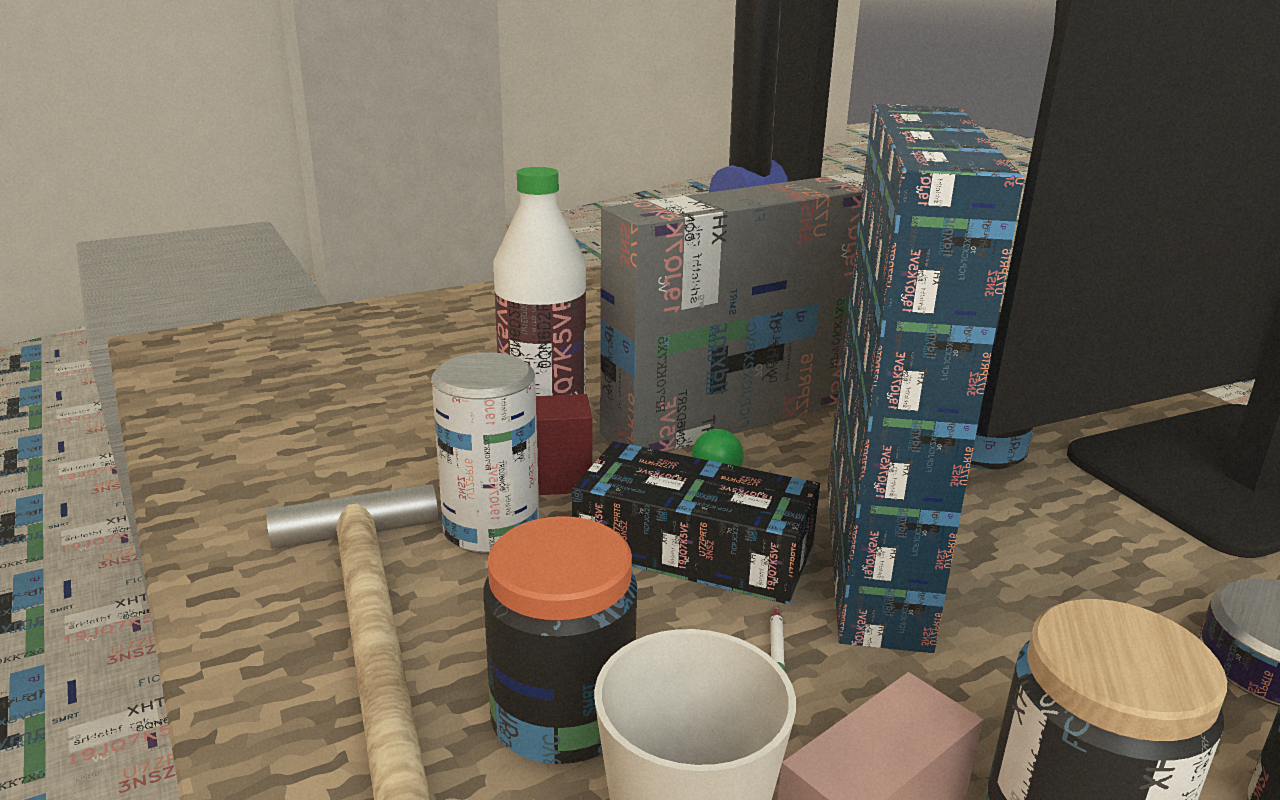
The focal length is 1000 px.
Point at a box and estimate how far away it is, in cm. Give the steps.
Location: (703, 518)
Opposite edges: (680, 578), (704, 459)
Size in the image = √((704 - 680)² + (578 - 459)²) = 121 px
Actual size ≈ 8.3 cm
Depth = focal length × actual size / size in the image = 1000 × 8.3 / 121 = 68.6 cm
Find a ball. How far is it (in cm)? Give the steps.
Location: (719, 447)
Opposite edges: (696, 440), (743, 450)
Size in the image = √((743 - 696)² + (450 - 440)²) = 48 px
Actual size ≈ 3.6 cm
Depth = focal length × actual size / size in the image = 1000 × 3.6 / 48 = 75.0 cm
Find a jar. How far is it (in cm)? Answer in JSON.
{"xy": [1109, 708], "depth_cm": 39.5}
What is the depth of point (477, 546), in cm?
66.4
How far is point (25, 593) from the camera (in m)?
1.84
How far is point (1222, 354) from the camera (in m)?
0.71
